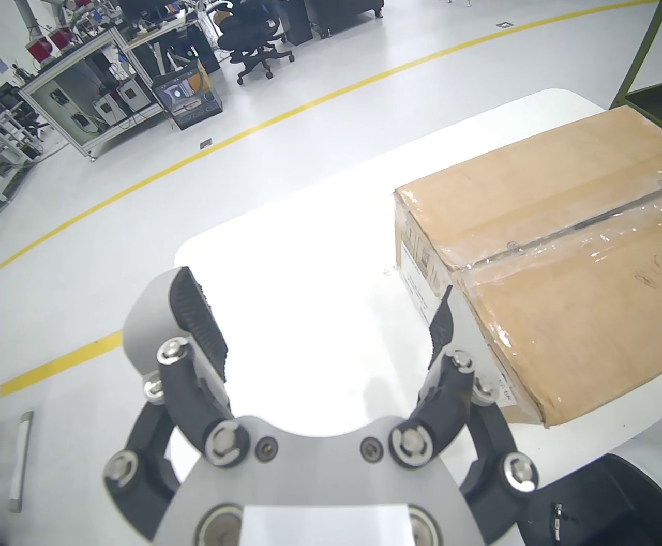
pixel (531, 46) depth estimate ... 1709 millimeters.
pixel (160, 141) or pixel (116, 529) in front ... Pixel (116, 529).
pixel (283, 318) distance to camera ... 366 millimeters.
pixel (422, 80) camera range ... 1722 millimeters.
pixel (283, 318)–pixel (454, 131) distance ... 485 millimeters.
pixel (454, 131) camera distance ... 473 millimeters.
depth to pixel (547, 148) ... 202 millimeters.
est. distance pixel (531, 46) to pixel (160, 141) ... 3147 millimeters.
